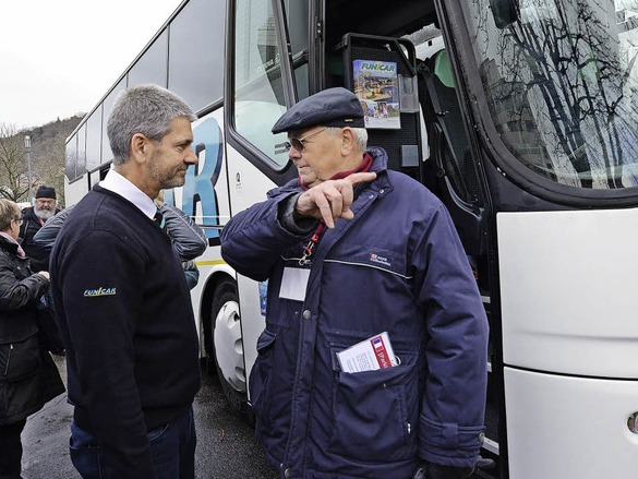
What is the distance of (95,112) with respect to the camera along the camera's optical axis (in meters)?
9.60

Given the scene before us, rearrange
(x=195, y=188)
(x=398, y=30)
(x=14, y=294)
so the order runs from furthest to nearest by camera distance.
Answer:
(x=195, y=188), (x=398, y=30), (x=14, y=294)

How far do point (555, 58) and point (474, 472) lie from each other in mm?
1595

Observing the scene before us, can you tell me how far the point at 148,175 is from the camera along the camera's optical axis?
1806mm

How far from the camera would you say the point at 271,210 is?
161 cm

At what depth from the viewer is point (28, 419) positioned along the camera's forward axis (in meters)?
4.87

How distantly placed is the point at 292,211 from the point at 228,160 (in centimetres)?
227

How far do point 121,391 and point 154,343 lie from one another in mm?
215

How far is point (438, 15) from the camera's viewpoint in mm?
2047

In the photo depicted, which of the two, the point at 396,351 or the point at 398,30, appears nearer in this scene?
the point at 396,351

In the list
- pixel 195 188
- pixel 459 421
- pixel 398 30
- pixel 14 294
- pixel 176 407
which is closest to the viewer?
pixel 459 421

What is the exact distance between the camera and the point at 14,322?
3.04 metres

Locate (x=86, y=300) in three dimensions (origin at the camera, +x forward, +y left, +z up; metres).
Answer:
(1.54, 0.66, -0.17)

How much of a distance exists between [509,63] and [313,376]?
1.30 metres

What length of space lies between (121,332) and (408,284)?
845 mm

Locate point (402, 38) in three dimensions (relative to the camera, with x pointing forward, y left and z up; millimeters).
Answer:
(3179, -491, 1173)

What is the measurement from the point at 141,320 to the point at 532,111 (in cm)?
149

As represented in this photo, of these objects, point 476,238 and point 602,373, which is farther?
point 476,238

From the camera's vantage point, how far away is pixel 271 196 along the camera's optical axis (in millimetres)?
1863

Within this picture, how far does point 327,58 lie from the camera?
2978 millimetres

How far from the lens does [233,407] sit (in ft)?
14.6

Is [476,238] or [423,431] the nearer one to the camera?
[423,431]

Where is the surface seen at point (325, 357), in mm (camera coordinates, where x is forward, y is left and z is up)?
(1611, -19, -348)
